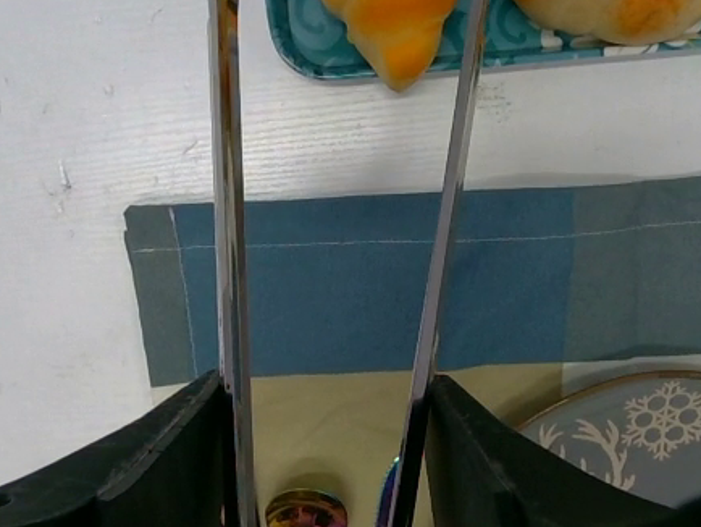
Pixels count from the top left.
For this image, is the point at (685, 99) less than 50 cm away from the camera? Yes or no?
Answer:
yes
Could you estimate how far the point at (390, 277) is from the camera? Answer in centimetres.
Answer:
about 28.9 cm
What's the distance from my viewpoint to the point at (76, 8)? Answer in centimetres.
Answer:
about 27.9 cm
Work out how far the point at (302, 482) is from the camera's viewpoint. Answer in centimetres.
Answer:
about 30.1 cm
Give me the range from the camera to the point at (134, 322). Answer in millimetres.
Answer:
about 295 mm
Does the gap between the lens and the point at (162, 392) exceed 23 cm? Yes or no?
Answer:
yes
